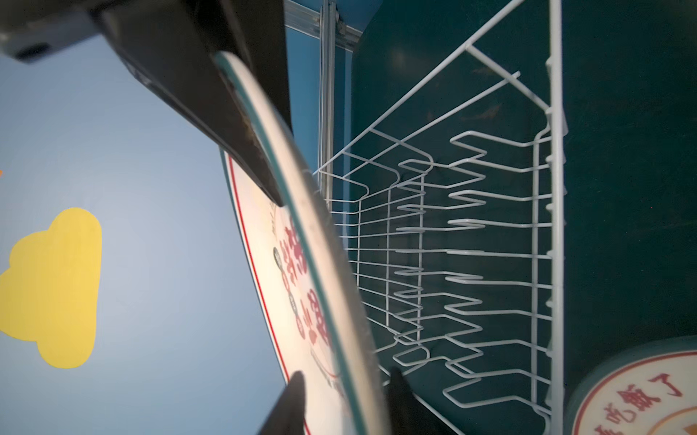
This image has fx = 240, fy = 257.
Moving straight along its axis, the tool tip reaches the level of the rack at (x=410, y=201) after 32 centimeters.
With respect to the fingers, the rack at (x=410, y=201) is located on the right.
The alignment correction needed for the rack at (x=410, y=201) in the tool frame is 11 centimeters to the right and 4 centimeters down.
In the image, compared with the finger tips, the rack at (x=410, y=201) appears higher.
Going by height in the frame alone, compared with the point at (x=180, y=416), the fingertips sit higher.
